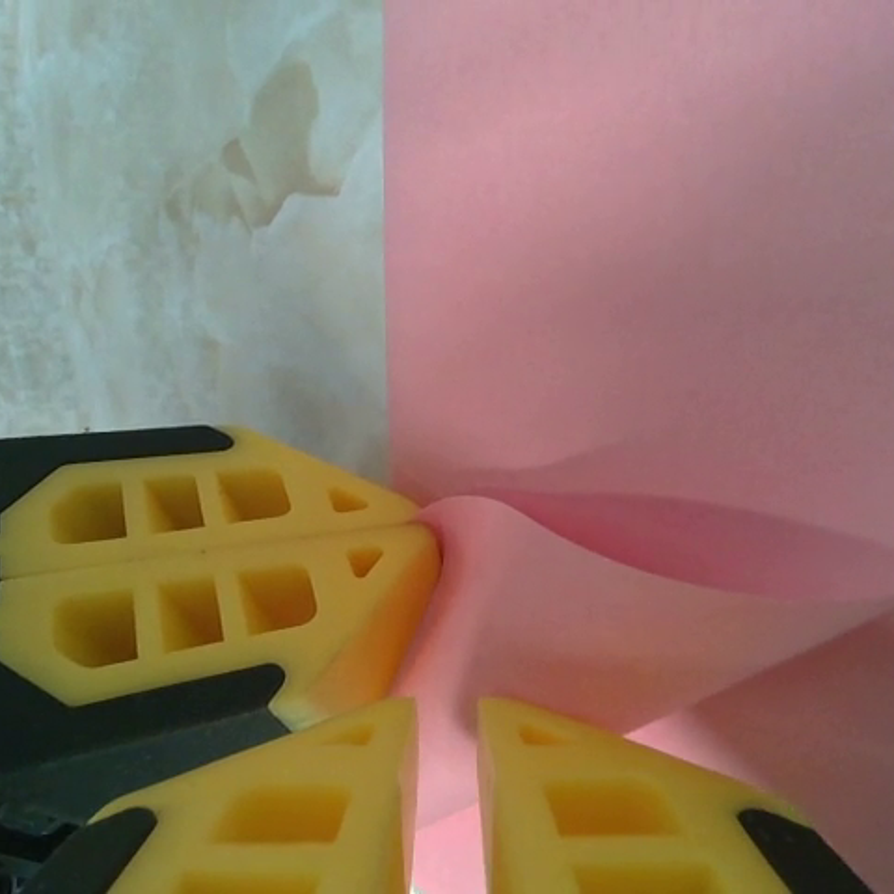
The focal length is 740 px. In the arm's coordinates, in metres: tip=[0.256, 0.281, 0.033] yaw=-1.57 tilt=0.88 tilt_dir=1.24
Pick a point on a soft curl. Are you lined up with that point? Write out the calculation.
Soft curl: pixel (688, 559)
Going straight down, the gripper lands at: (470, 721)
Gap right in the picture ≈ 0.018 m
Gap up in the picture ≈ 0.022 m
Picture right, in the arm's axes = (cos(yaw), sin(yaw)) = (cos(-1.57), sin(-1.57)) = (0.001, -1.000)
Picture up, in the arm's axes = (-sin(yaw), cos(yaw)) = (1.000, 0.001)
Move = gap right × picture right + gap up × picture up = 0.018 × (0.001, -1.000) + 0.022 × (1.000, 0.001) = (0.022, -0.018) m
Goal = tip + move = (0.256, 0.281) + (0.022, -0.018) = (0.278, 0.263) m
Distance to move = √(0.022² + (-0.018)²) = 0.028 m
Lined up (within 0.02 m)? 0.028 ≥ 0.02, so no
